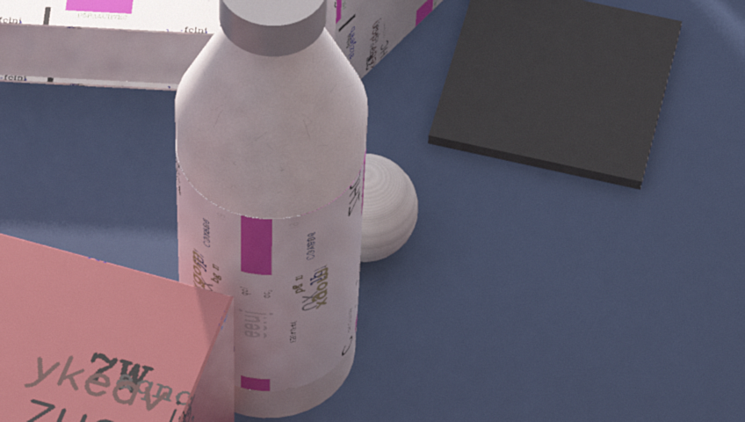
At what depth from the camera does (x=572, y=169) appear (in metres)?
1.026

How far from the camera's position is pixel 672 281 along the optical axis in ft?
3.291

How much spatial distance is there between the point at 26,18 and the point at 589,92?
0.626ft

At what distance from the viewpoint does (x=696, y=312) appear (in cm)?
99.6

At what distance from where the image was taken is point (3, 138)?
3.377ft

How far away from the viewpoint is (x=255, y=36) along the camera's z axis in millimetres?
840

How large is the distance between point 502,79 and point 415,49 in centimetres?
3.4

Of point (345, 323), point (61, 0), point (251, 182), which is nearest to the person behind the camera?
point (251, 182)

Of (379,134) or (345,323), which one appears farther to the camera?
(379,134)

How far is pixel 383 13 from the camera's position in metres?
1.036

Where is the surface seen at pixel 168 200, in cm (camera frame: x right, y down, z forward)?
(-6.7, -0.4, 101.6)

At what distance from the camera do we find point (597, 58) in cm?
105.4

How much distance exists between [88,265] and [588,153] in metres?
0.201

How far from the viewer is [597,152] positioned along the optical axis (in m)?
1.029

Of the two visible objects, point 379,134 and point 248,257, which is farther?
point 379,134

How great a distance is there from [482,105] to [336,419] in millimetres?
134

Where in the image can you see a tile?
[558, 86]

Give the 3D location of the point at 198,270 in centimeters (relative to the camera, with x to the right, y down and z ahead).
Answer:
(-5.2, 1.8, 91.9)
